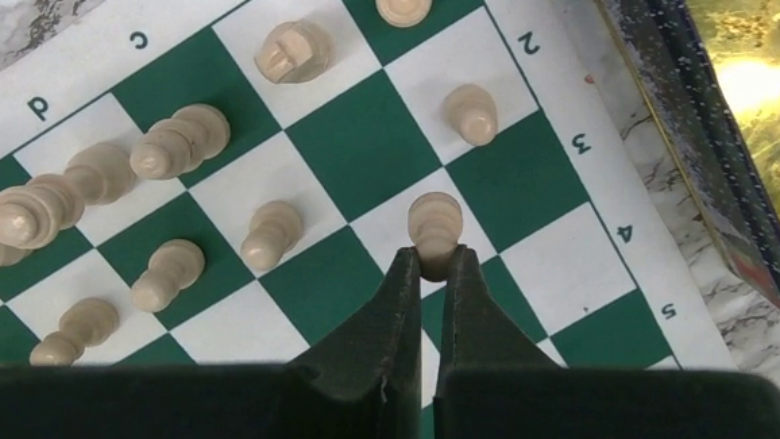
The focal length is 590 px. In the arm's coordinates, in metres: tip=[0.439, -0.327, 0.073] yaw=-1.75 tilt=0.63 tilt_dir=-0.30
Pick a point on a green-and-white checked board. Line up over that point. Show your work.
Green-and-white checked board: pixel (346, 145)
Spot straight below the gripper: (432, 208)
Gap right in the image ~ -0.027 m
Gap up in the image ~ 0.021 m
Image right, in the arm's axes = (cos(yaw), sin(yaw)) = (cos(-1.75), sin(-1.75)) = (-0.178, -0.984)
Image up, in the arm's axes = (-sin(yaw), cos(yaw)) = (0.984, -0.178)
Move = gap right * image right + gap up * image up = -0.027 * (-0.178, -0.984) + 0.021 * (0.984, -0.178) = (0.025, 0.023) m
Target = tip + move = (0.439, -0.327) + (0.025, 0.023) = (0.464, -0.304) m
Length of the move = sqrt(0.025**2 + 0.023**2) = 0.034 m
Lined up to begin with (within 0.02 m)? 0.034 >= 0.02, so no
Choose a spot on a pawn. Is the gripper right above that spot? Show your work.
Pawn: pixel (174, 270)
Spot straight below the gripper: (432, 208)
Gap right in the image ~ -0.081 m
Gap up in the image ~ -0.015 m
Image right, in the arm's axes = (cos(yaw), sin(yaw)) = (cos(-1.75), sin(-1.75)) = (-0.178, -0.984)
Image up, in the arm's axes = (-sin(yaw), cos(yaw)) = (0.984, -0.178)
Move = gap right * image right + gap up * image up = -0.081 * (-0.178, -0.984) + (-0.015) * (0.984, -0.178) = (0.000, 0.082) m
Target = tip + move = (0.439, -0.327) + (0.000, 0.082) = (0.439, -0.245) m
Length of the move = sqrt(0.000**2 + 0.082**2) = 0.082 m
Lined up (within 0.02 m)? 0.082 >= 0.02, so no
